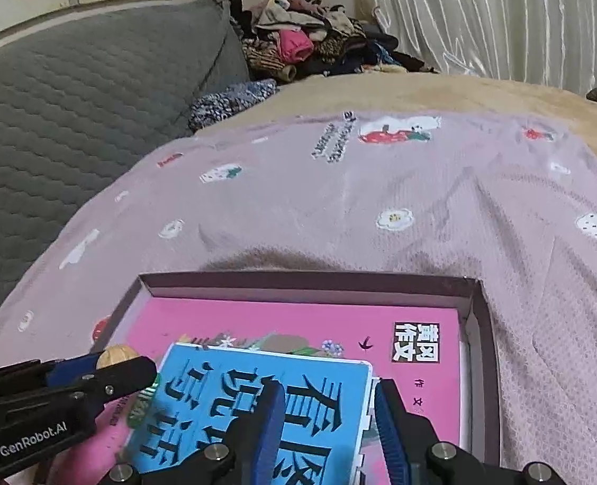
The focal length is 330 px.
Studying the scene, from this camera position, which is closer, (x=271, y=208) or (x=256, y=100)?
(x=271, y=208)

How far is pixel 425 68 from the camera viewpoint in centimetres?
162.5

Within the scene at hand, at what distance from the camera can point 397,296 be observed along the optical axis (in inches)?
8.79

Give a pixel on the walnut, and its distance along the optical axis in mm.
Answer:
[116, 355], 169 mm

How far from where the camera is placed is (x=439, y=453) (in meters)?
0.06

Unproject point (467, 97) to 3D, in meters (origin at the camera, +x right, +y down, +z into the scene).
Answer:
(0.432, -0.415, 0.734)

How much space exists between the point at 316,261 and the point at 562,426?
226 mm

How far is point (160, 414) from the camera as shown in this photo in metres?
0.20

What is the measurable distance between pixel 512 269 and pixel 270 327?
0.659ft

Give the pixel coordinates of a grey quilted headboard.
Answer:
(28,137)

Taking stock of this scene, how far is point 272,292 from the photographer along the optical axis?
0.849 feet

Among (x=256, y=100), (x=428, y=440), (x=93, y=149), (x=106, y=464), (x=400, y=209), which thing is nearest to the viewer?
(x=428, y=440)

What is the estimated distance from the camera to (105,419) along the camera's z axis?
8.07 inches

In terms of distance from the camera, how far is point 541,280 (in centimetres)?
20.6

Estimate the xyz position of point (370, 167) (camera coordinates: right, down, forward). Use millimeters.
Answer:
(90, -99, 406)

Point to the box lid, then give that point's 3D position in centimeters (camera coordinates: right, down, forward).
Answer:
(488, 359), at (10.9, 6.4, 15.4)

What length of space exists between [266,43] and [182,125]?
0.77 metres

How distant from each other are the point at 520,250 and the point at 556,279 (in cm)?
4.2

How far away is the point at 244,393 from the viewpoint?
0.655ft

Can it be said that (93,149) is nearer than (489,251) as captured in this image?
No
